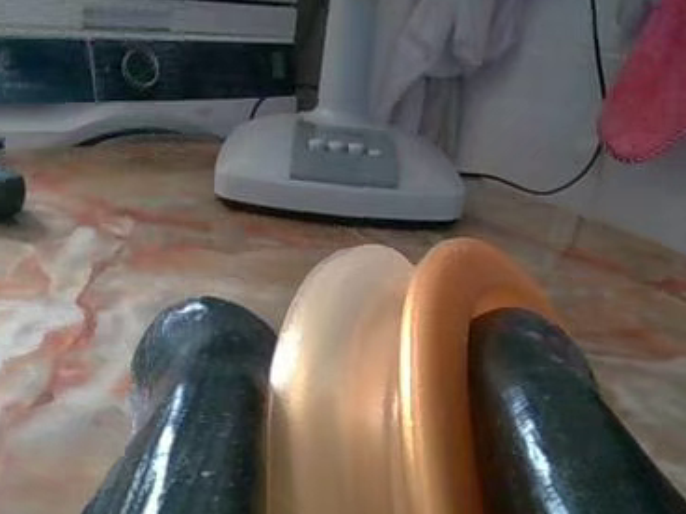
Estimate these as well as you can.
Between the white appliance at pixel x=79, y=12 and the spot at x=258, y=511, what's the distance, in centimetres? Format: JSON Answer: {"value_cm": 97.7}
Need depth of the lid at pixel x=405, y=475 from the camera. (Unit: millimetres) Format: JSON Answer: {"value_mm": 72}
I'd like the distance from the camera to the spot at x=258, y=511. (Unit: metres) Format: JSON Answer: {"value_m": 0.062}
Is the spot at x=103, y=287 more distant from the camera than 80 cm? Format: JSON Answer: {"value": false}
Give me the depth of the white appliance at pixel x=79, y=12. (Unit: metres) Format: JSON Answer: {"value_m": 0.930}
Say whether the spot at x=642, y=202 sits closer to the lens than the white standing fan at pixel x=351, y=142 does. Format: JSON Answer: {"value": false}
